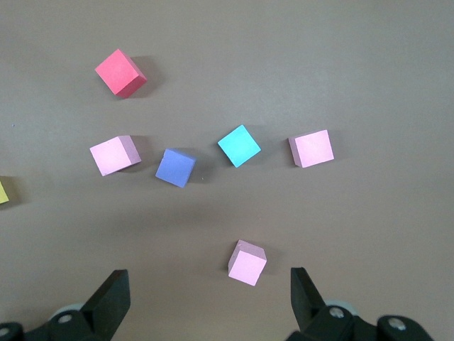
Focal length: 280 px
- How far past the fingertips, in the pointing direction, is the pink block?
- 370 millimeters
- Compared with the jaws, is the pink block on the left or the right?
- right
